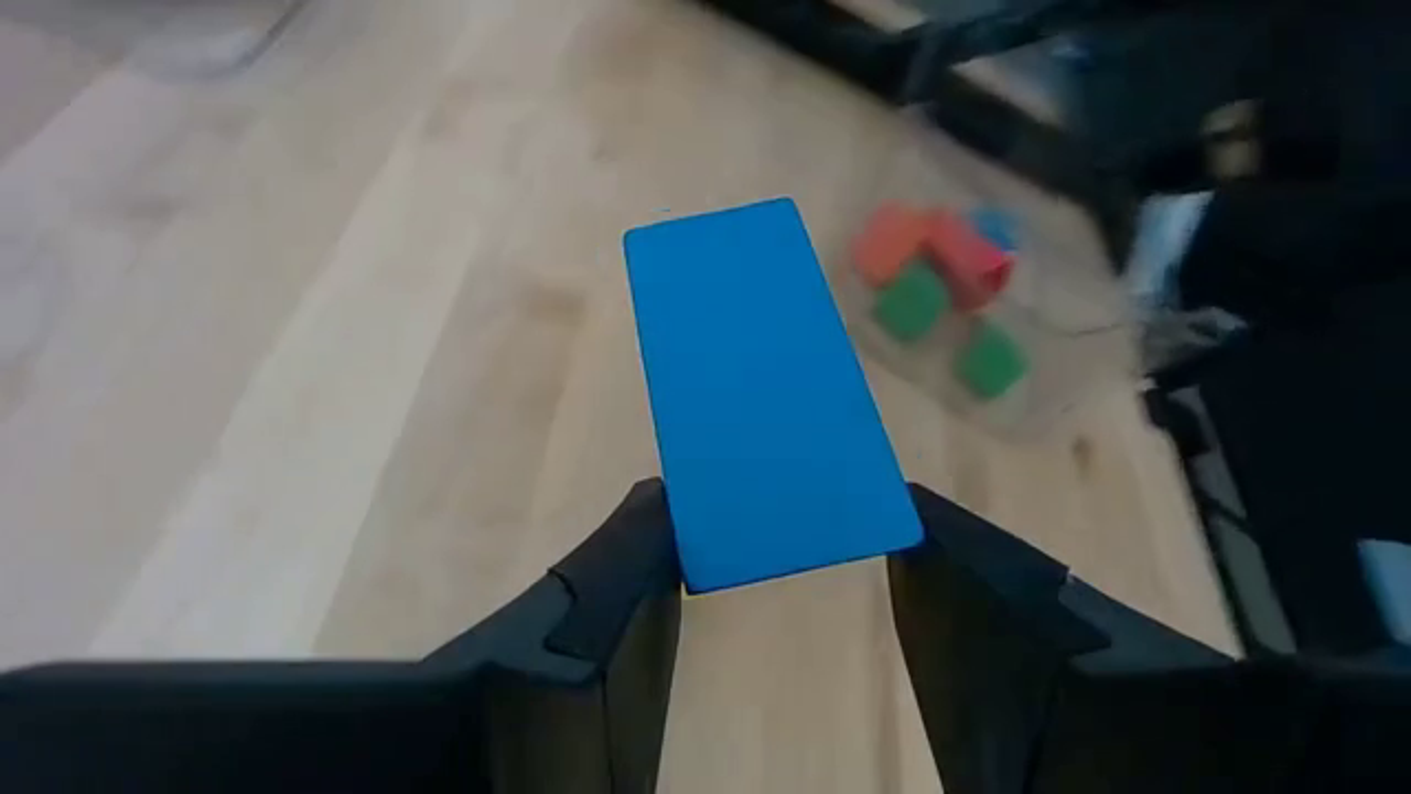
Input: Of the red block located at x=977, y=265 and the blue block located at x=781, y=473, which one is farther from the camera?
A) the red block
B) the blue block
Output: A)
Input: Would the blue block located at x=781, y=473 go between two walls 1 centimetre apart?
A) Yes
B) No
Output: B)
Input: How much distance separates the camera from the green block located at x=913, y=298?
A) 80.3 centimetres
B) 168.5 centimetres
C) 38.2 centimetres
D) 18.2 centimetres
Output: C)
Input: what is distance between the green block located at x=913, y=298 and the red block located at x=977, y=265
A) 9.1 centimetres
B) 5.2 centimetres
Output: B)
